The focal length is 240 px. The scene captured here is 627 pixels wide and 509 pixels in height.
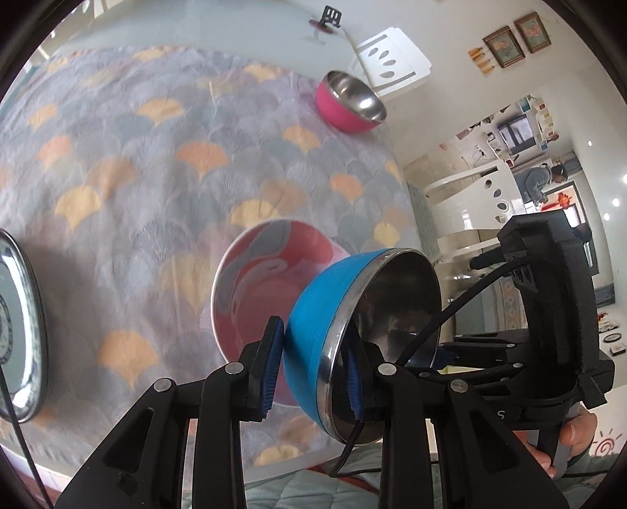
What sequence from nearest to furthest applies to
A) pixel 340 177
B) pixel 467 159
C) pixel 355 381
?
pixel 355 381, pixel 340 177, pixel 467 159

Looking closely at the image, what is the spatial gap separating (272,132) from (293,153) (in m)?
0.040

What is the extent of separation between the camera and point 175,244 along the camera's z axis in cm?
19.0

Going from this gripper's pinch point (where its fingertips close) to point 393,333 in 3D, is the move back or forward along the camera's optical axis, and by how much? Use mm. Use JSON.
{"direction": "forward", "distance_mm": 39}

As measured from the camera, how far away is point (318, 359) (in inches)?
3.44

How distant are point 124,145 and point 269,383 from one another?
0.863ft

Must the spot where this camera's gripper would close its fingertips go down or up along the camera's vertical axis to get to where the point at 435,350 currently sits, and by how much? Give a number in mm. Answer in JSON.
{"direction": "down", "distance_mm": 29}

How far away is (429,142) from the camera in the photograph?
139.0cm

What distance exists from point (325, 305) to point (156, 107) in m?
0.292

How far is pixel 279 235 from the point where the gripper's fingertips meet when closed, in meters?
0.076

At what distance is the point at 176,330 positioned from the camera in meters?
0.175

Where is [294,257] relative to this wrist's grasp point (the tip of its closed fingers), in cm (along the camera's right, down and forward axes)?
(-1.4, -3.8, 7.8)

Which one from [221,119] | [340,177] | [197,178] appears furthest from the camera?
[340,177]

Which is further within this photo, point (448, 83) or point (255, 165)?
point (448, 83)

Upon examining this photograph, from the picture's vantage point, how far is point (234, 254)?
5.75 inches

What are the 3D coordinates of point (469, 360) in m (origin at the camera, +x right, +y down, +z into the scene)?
(0.125, 0.077, 0.148)

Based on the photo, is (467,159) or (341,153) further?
(467,159)

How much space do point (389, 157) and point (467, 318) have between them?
1.706 m

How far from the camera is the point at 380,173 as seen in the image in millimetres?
373

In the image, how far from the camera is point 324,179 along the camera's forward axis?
0.990 ft

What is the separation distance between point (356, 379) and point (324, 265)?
0.471 ft

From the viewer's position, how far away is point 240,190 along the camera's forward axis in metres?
0.237

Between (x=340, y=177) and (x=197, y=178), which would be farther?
(x=340, y=177)

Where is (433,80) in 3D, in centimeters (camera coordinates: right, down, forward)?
(63.7, -94.1, 86.9)

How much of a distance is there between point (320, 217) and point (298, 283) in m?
0.093

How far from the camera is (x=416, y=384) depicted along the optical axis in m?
0.066

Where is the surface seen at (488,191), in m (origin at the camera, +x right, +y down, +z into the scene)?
(0.816, -0.321, 0.851)
